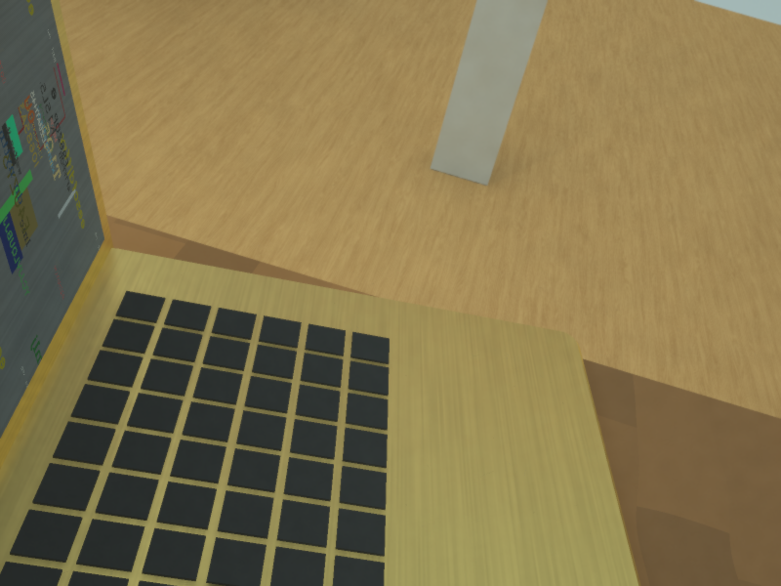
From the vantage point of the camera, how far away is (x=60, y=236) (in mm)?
320

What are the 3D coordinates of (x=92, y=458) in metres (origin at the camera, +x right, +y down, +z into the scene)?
(-0.098, 0.054, 0.285)

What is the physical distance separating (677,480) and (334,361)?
0.149 m

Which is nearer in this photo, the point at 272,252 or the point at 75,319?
the point at 75,319

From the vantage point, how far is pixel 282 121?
2.082m

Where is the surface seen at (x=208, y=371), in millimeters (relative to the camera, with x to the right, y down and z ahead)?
(-69, 30, 329)

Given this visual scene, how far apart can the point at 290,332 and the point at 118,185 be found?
145.2 centimetres

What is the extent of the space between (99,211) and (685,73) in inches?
120.13

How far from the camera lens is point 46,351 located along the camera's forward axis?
1.016 feet

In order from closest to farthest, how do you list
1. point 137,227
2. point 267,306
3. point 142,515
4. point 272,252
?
point 142,515
point 267,306
point 137,227
point 272,252

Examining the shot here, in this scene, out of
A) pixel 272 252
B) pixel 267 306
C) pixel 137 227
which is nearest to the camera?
pixel 267 306

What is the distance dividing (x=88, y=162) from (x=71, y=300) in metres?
0.058

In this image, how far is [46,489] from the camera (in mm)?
271

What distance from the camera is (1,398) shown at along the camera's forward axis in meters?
0.274

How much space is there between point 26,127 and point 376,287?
1.332 meters

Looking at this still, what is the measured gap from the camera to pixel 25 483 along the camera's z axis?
0.893 ft

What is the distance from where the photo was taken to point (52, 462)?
0.922 ft

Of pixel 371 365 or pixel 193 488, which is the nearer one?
pixel 193 488

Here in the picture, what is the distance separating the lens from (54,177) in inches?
12.36

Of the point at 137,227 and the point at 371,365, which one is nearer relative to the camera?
the point at 371,365

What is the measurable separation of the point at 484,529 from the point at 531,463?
0.135 feet

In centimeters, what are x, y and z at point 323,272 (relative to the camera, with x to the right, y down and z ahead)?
(-12.5, -3.9, 162.1)

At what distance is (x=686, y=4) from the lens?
390.0 cm
